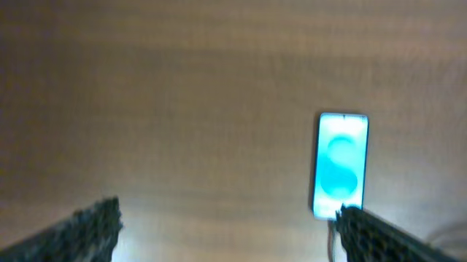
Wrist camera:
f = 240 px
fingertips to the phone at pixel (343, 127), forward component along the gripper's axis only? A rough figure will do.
26 cm
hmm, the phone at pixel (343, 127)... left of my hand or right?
Right
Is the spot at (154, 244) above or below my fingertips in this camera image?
Below
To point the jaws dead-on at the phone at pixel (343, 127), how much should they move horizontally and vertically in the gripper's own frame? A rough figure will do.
Right 17 cm, down 8 cm
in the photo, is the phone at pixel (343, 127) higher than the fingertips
Yes
